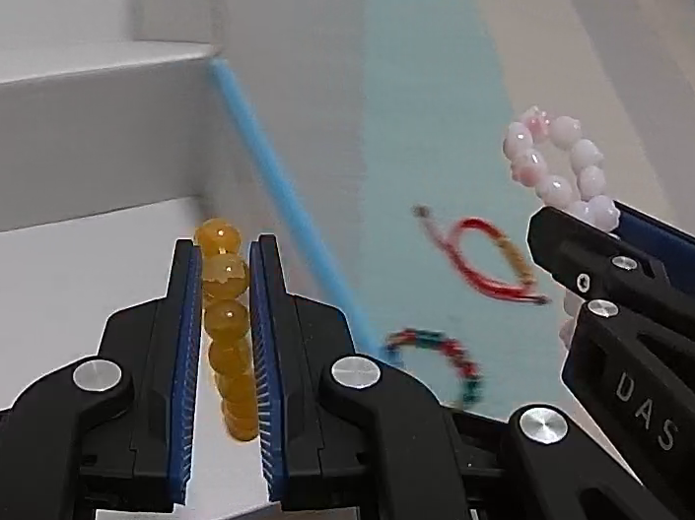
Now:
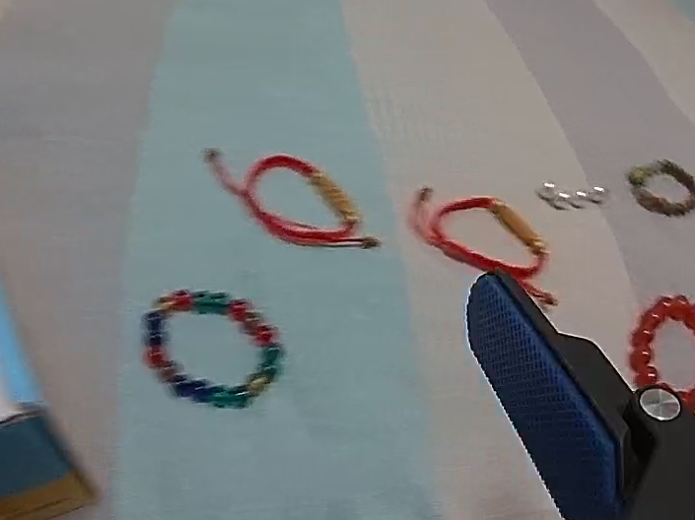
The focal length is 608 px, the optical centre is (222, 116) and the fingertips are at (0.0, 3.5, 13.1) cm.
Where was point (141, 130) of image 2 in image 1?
[358, 179]
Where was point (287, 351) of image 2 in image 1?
[485, 383]
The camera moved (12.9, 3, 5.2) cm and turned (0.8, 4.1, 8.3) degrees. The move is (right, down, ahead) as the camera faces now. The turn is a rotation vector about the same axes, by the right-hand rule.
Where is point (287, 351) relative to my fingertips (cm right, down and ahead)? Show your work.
Match in image 1: (485, 383)
Lens distortion: too large to triangulate
Estimated depth ~ 27.9 cm
Right of the camera ~ 3.2 cm
Down from the camera ~ 11.4 cm
From the fingertips = (right, down, depth) - fingertips = (3.2, 11.4, 27.9) - (0.0, 3.5, 13.1) = (3.2, 7.9, 14.8) cm
Between the fingers? no
